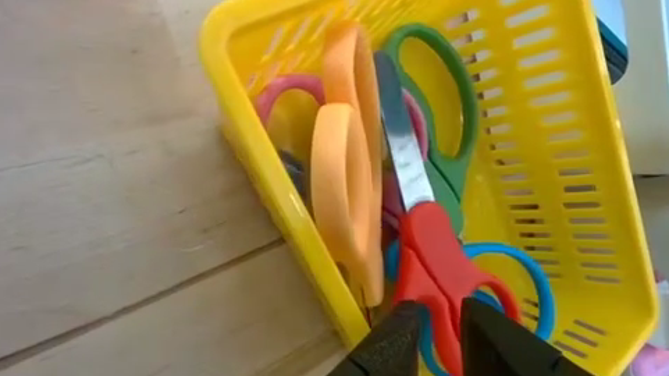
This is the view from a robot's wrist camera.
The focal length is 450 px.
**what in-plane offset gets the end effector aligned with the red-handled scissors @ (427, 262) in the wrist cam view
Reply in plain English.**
0.2cm to the left and 0.5cm up.

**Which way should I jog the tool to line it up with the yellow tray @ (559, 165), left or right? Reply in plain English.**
Right!

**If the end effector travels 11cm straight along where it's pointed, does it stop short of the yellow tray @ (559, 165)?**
no

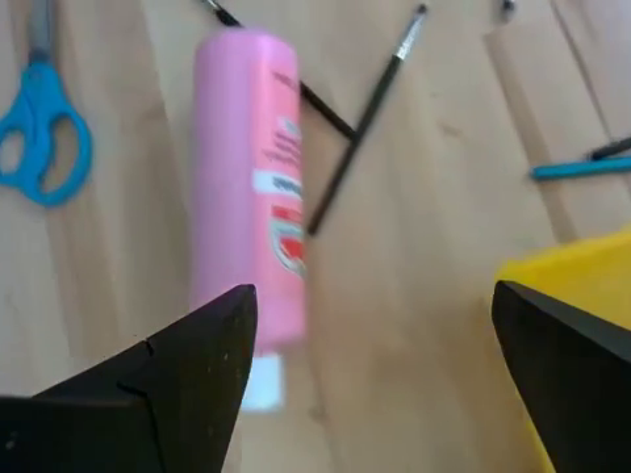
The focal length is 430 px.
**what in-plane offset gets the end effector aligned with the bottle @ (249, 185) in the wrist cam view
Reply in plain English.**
5.1cm to the left and 1.3cm up.

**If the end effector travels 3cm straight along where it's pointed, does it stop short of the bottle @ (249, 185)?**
yes

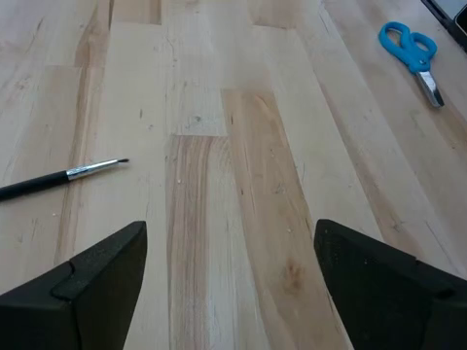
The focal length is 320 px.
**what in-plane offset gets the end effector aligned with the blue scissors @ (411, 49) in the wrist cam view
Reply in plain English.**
18.7cm to the right and 7.0cm up.

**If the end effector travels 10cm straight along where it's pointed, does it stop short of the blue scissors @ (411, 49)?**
yes

